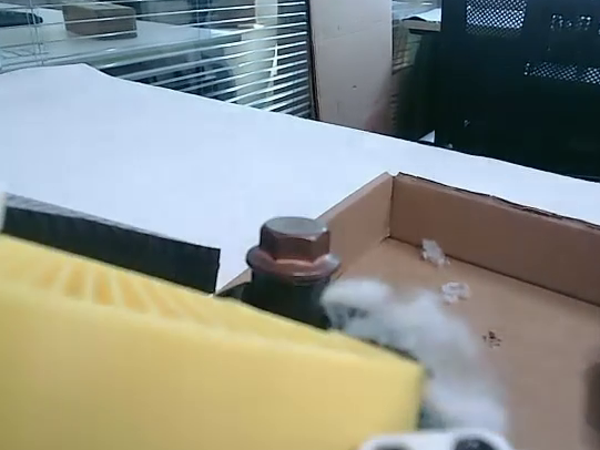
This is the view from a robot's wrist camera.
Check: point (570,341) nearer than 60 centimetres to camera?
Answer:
Yes
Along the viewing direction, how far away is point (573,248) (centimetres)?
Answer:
27.7 centimetres
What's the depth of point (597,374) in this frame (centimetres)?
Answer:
23.4 centimetres
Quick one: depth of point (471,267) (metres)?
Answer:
0.308 metres
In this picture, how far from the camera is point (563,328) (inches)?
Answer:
10.3 inches
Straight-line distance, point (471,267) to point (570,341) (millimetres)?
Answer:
71 millimetres
